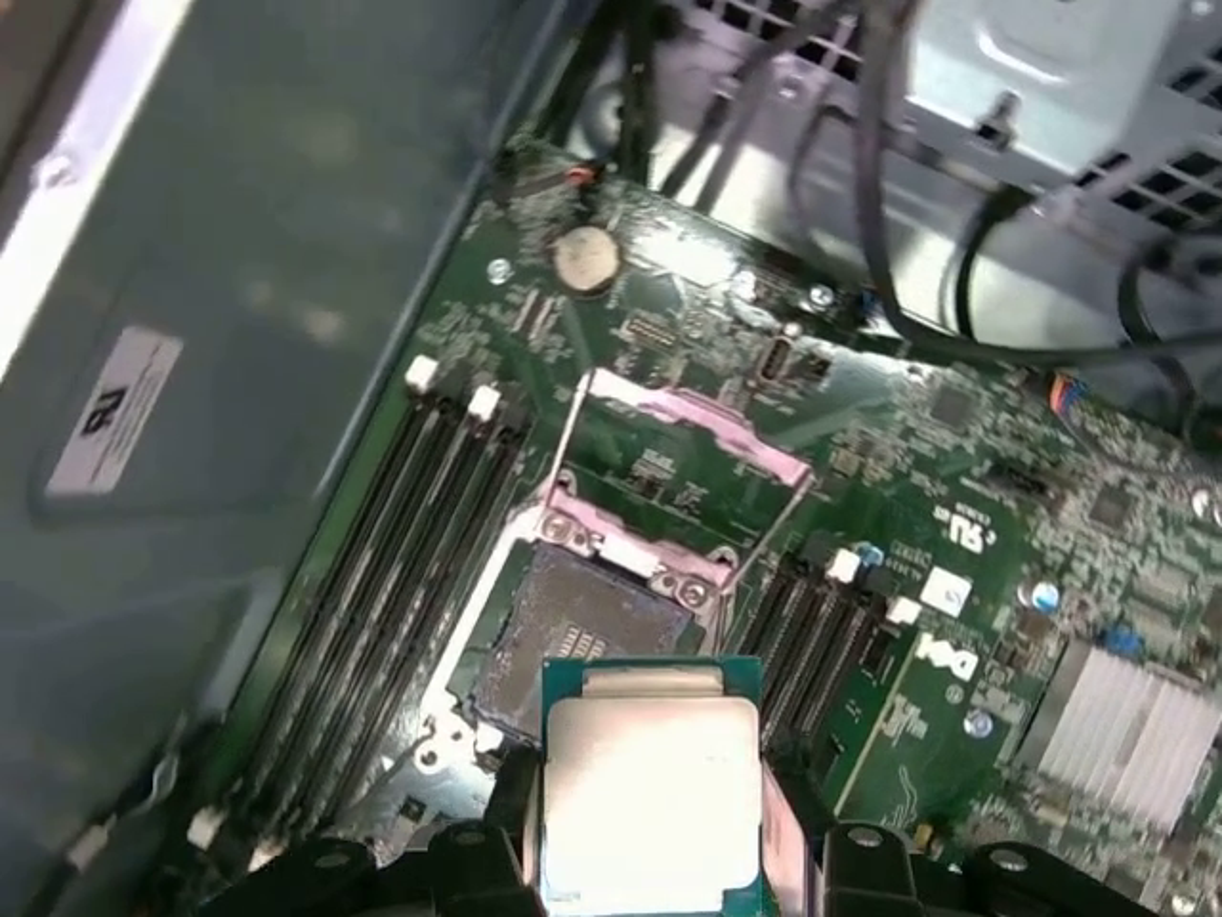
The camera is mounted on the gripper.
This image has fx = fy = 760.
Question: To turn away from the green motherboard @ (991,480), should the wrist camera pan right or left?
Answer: left

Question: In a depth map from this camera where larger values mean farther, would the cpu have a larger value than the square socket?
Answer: no

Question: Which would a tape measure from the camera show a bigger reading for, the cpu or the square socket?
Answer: the square socket

